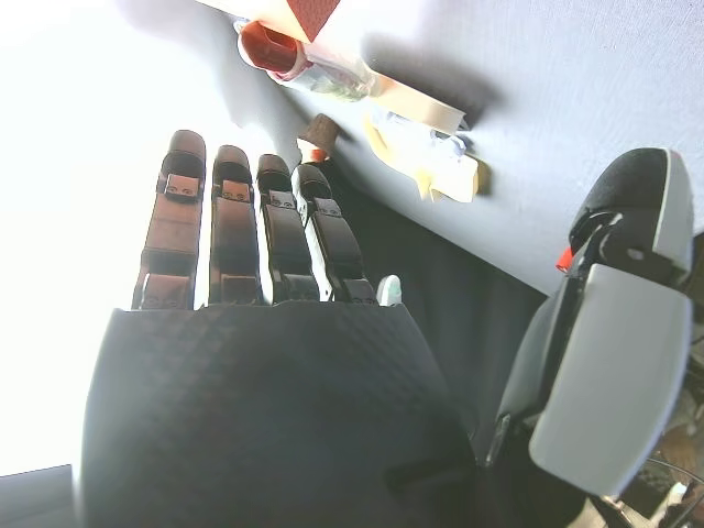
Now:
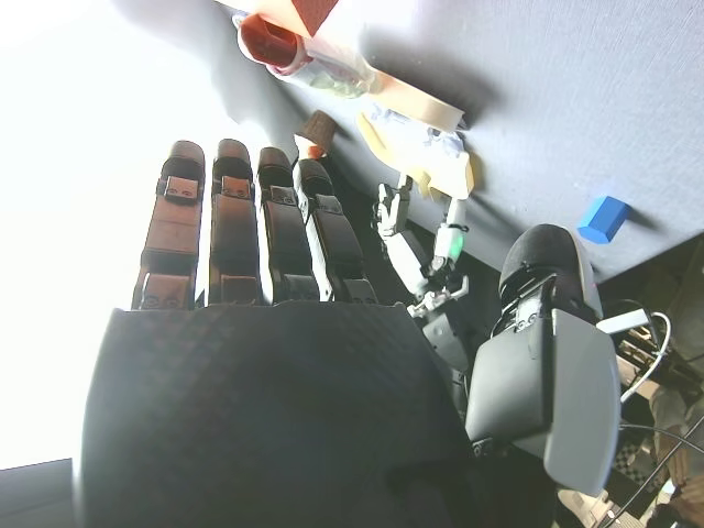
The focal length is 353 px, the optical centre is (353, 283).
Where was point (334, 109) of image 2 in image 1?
[337, 112]
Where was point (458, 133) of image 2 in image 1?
[459, 134]
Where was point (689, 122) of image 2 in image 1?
[691, 119]
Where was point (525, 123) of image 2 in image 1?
[526, 123]
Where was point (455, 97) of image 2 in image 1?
[456, 98]
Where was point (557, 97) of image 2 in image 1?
[558, 96]
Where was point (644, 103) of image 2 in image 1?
[645, 101]
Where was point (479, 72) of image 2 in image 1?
[479, 72]
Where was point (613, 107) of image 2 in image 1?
[614, 105]
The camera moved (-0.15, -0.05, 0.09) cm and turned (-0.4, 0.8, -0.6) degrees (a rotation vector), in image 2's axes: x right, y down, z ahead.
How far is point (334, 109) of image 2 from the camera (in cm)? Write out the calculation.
Same point in image 1: (337, 112)
Lens distortion: small
Corrected for the turn = (337, 112) rotated by (0.4, -0.8, 0.6) degrees = (334, 109)
Parallax in x = 334 − 334 = 0 px, too small to triangulate
Estimated depth ≈ 54.7 cm
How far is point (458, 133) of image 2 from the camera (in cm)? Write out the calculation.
Same point in image 1: (459, 134)
Lens distortion: small
Corrected for the turn = (459, 134) rotated by (0.4, -0.8, 0.6) degrees = (456, 133)
Parallax in x = 456 − 458 = -2 px, too small to triangulate
Estimated depth ≈ 40.2 cm
